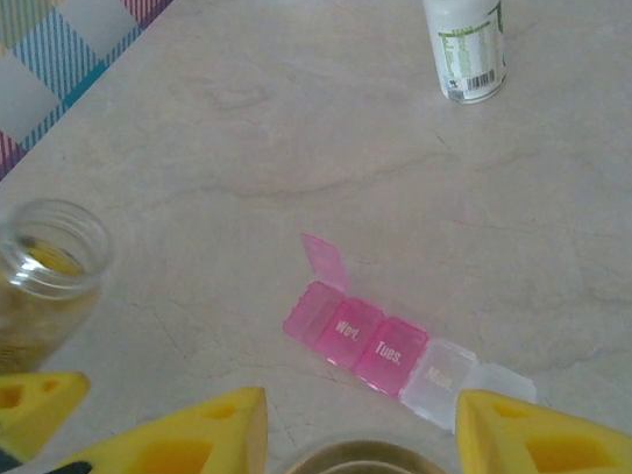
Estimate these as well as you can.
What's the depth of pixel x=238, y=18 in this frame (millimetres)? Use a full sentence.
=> Measured from the camera, pixel x=238, y=18 is 580mm away.
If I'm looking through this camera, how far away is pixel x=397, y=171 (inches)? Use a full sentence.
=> Along the camera's viewing axis, pixel x=397, y=171 is 13.5in out.
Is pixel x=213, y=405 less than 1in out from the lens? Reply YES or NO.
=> NO.
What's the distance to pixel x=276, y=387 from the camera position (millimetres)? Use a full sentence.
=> Relative to the camera, pixel x=276, y=387 sits at a depth of 286mm.
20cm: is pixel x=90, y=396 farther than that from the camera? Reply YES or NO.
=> YES.
